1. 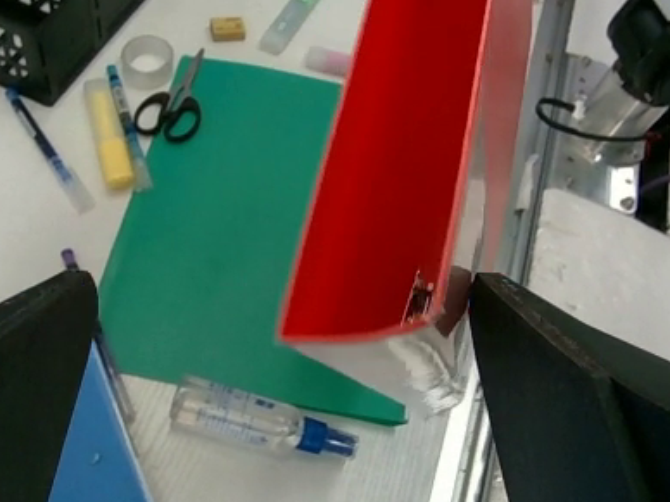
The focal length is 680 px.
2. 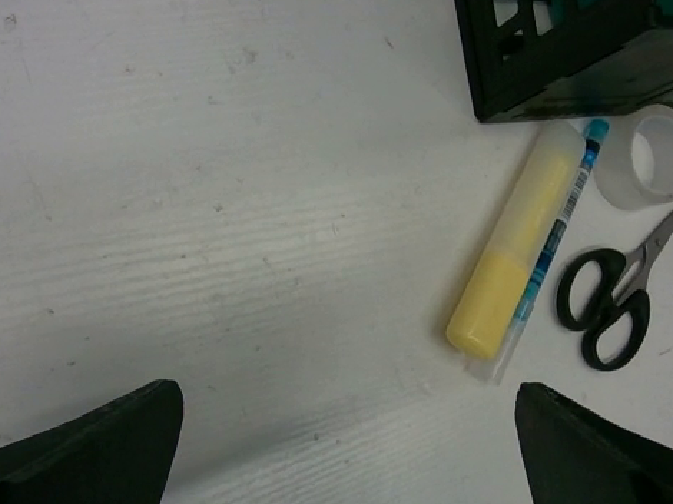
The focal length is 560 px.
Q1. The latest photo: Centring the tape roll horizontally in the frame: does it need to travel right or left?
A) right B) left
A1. B) left

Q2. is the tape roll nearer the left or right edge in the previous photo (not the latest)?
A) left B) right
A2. A) left

